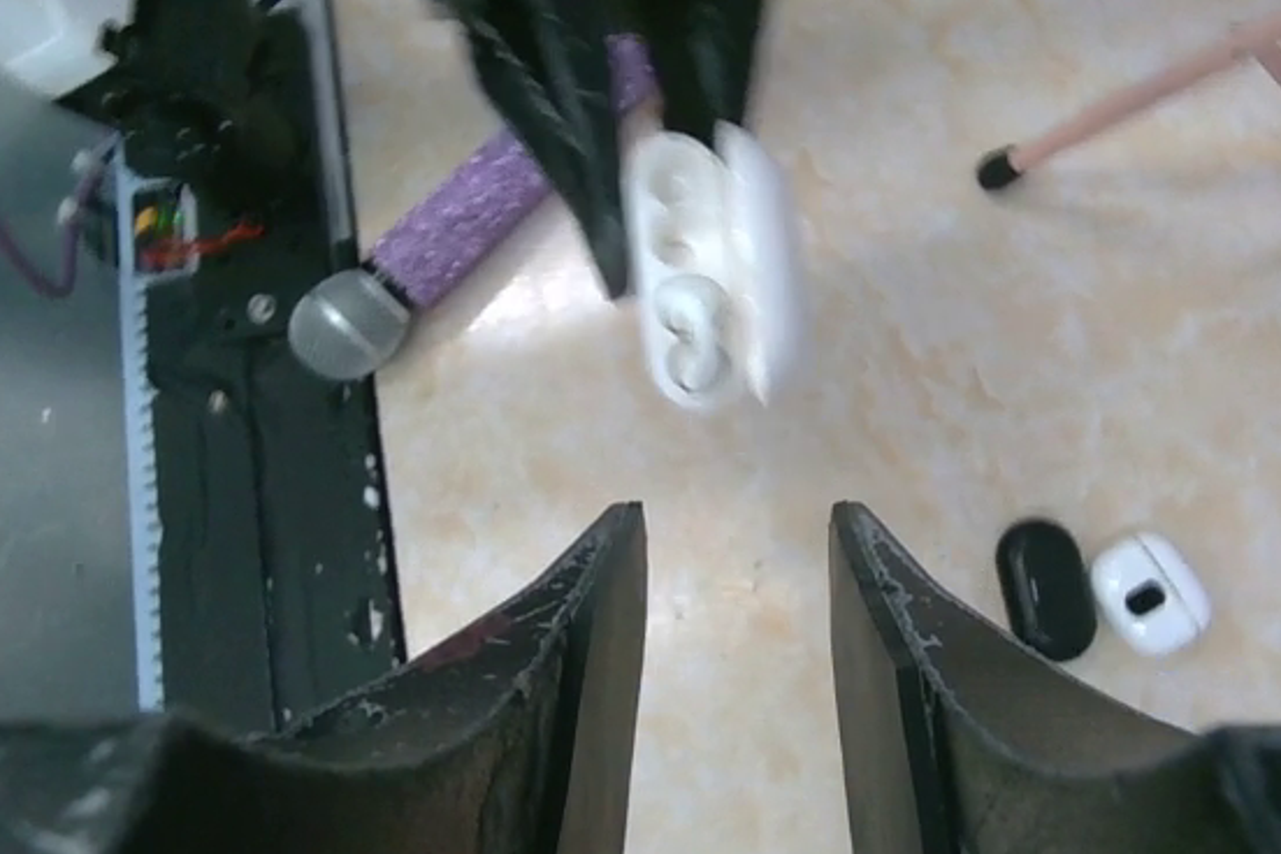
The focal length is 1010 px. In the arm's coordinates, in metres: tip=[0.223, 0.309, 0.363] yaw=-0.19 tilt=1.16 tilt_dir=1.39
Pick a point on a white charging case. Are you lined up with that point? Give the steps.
White charging case: pixel (706, 205)
Where the gripper would land, going straight down: (763, 637)
Gap right in the picture ~ -0.012 m
Gap up in the picture ~ 0.087 m
Picture right, in the arm's axes = (cos(yaw), sin(yaw)) = (cos(-0.19), sin(-0.19)) = (0.982, -0.189)
Picture up, in the arm's axes = (-sin(yaw), cos(yaw)) = (0.189, 0.982)
Move = gap right * picture right + gap up * picture up = -0.012 * (0.982, -0.189) + 0.087 * (0.189, 0.982) = (0.005, 0.088) m
Goal = tip + move = (0.223, 0.309) + (0.005, 0.088) = (0.228, 0.397) m
Distance to move = sqrt(0.005**2 + 0.088**2) = 0.088 m
Lined up (within 0.02 m)? 0.088 >= 0.02, so no
